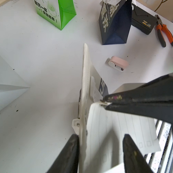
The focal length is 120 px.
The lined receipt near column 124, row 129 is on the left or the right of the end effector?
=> right
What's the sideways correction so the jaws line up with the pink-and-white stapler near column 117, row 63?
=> 5.7 cm to the right
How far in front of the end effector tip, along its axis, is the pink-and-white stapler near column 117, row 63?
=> about 29.9 cm
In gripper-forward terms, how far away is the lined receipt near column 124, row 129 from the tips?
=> about 2.3 cm
